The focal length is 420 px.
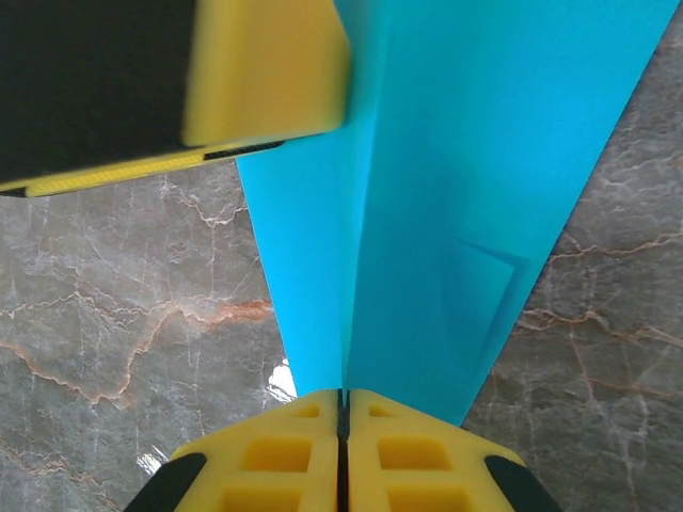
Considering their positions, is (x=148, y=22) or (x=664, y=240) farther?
(x=664, y=240)

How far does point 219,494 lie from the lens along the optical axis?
0.184 ft

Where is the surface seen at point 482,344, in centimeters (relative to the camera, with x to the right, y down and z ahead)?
(3.1, 2.1, 9.5)

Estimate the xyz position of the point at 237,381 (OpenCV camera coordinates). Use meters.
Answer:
(-0.033, 0.039, 0.127)

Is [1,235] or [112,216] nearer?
[112,216]

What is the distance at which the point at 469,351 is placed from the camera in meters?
0.10

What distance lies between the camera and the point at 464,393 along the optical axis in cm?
9.7

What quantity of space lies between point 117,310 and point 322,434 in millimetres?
117

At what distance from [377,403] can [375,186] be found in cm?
5.3

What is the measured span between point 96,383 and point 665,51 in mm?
197

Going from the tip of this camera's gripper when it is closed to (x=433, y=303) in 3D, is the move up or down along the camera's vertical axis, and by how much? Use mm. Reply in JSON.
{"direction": "up", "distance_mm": 23}

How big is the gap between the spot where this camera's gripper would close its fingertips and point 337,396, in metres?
0.01

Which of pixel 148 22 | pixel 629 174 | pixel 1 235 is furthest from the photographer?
pixel 1 235

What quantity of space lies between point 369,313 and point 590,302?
0.05m

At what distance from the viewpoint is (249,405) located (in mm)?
125

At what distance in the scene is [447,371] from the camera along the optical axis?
98mm

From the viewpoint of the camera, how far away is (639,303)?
0.08m

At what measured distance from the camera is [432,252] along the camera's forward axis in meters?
0.10

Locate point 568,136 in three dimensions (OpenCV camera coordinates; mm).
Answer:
(47, -25, 88)

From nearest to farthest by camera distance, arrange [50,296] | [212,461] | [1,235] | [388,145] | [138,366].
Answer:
[212,461], [388,145], [138,366], [50,296], [1,235]

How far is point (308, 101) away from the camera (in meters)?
0.07

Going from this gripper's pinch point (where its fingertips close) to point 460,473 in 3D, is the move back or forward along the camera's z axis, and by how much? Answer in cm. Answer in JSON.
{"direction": "back", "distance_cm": 3.4}

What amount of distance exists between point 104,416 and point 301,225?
11.1 centimetres

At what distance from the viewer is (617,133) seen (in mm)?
86

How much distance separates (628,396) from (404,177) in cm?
6.7

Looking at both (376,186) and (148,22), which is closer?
(148,22)

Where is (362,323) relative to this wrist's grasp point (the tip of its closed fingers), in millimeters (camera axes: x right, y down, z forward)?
(4, -17, 15)
